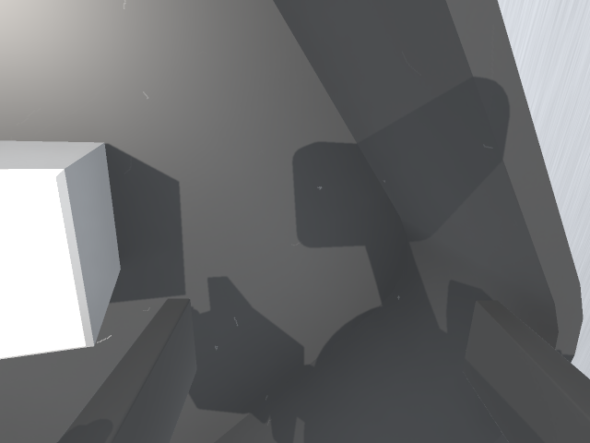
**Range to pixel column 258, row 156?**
0.100 m

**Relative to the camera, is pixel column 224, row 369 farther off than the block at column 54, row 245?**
yep

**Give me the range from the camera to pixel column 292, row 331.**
0.126 m

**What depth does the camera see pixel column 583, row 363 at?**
0.202 m

